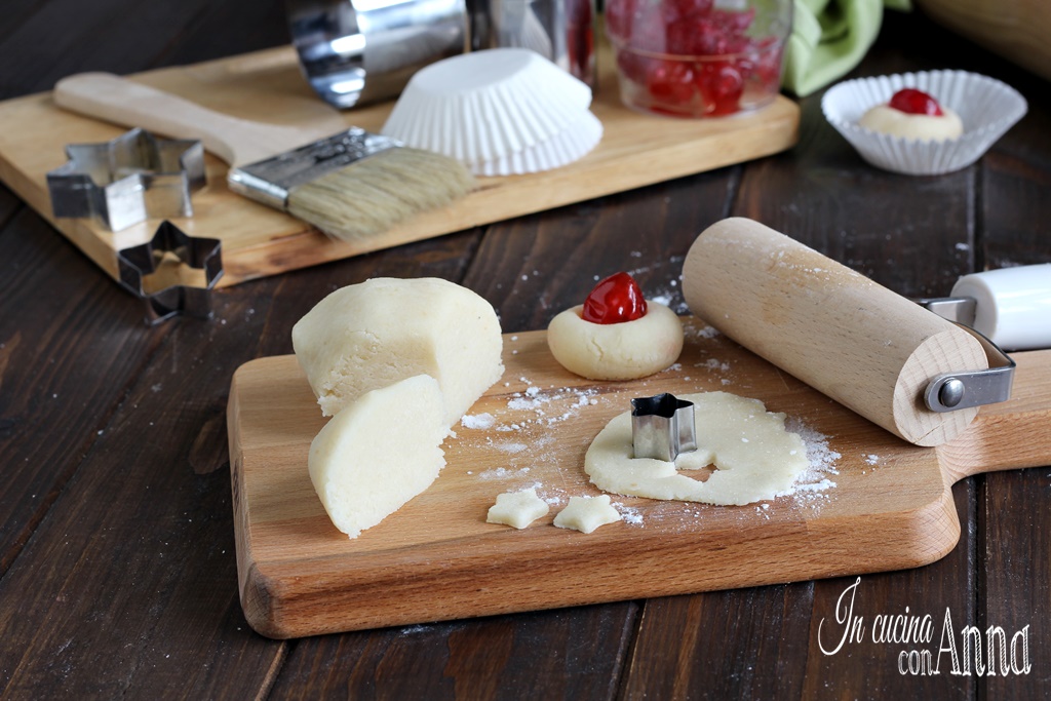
I'm about to grab the ball of almond paste @ (399,341). How wide is it? Reply in plain English.
=> 6.2 cm wide.
If you measured the white paper cupcake liner @ (487,105) with a tape, what would you get along its longest side? Reply in plain English.
=> I'd say 7.9 cm.
At what distance from the camera does the star-shaped cookie cutter @ (127,180) appear? Reply in plain English.
=> It's about 65.4 cm away.
How much does the star-shaped cookie cutter @ (127,180) measure along its longest side? Reply in plain English.
=> Around 5.9 cm, longest side.
